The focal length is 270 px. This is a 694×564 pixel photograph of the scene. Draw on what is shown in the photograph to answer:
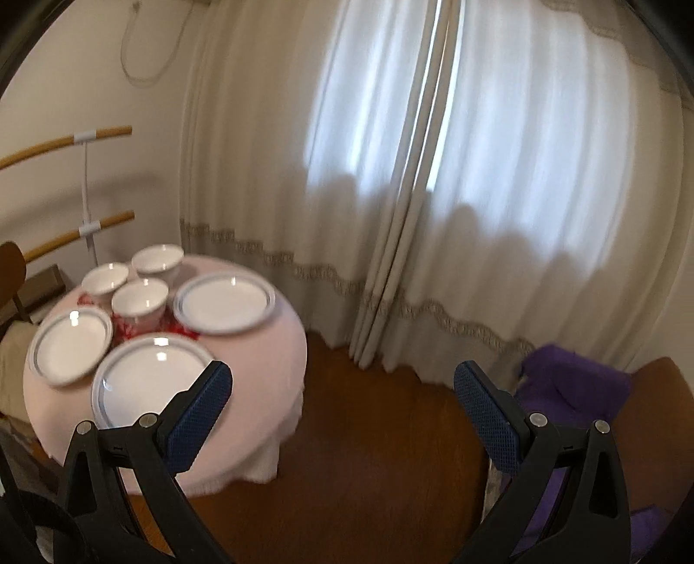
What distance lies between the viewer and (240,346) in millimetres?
409

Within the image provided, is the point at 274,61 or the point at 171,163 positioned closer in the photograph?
the point at 274,61

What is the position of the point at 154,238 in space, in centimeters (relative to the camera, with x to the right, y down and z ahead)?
(-133.7, -33.5, 153.2)

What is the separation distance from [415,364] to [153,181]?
1960mm

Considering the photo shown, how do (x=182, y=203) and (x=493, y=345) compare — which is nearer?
(x=493, y=345)

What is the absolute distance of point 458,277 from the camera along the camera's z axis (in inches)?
38.94

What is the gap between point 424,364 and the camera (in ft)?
4.019

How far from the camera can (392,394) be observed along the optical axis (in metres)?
1.181

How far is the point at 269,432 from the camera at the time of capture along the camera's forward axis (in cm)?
27.7

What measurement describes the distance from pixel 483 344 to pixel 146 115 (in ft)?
7.480

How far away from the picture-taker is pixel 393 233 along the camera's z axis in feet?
3.167

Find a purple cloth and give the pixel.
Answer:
[577,391]

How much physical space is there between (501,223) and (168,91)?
202.6 cm

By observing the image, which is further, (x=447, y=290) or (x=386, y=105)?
(x=447, y=290)

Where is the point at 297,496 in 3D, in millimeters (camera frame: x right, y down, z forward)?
(-155, 727, 696)

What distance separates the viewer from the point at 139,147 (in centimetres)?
113.7

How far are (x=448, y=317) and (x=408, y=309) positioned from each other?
0.179 metres

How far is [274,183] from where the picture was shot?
117.6 centimetres
